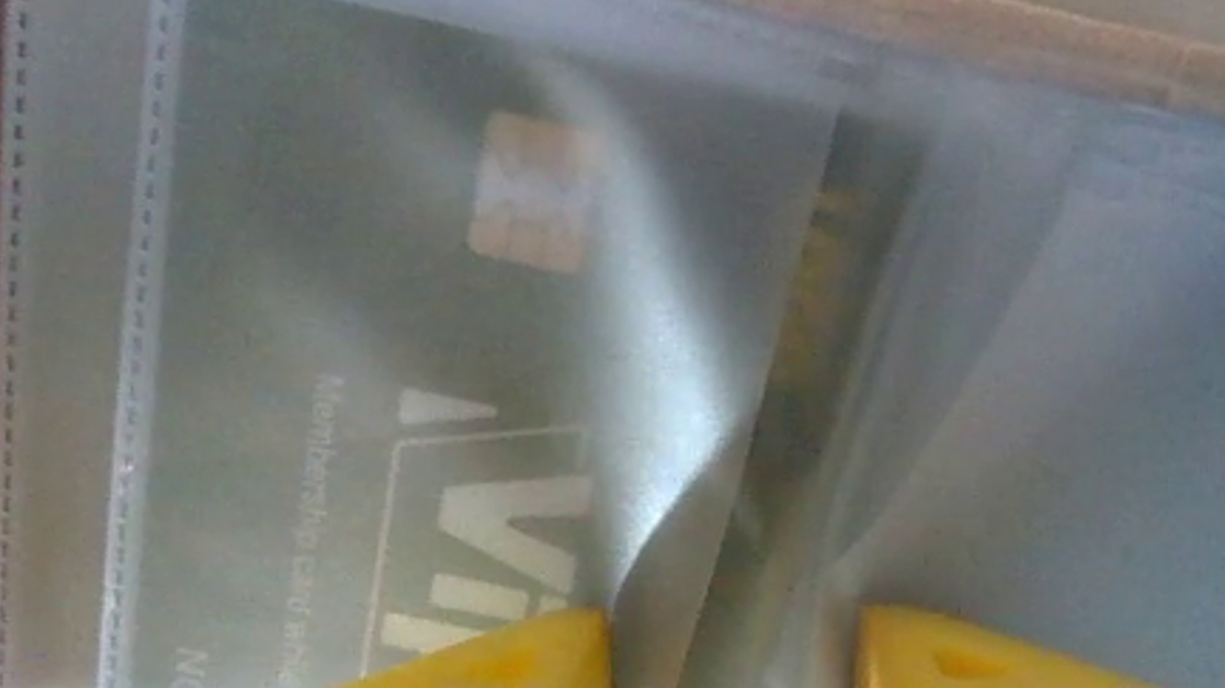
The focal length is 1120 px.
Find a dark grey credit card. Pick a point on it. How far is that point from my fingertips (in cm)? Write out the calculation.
Where the fingertips would meet: pixel (738, 662), depth ~ 9.3 cm
Dark grey credit card: pixel (476, 268), depth ~ 8.6 cm
Forward = object depth - fingertip depth = 8.6 - 9.3 = -0.7 cm
Right of the fingertips ~ -2.0 cm
Down from the fingertips ~ -3.3 cm
Straight-line distance = sqrt(forward**2 + right**2 + down**2) = sqrt((-0.7)**2 + (-2.0)**2 + (-3.3)**2) = 3.9 cm
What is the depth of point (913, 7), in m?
0.082
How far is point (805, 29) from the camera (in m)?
0.080
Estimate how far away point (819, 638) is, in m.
0.090
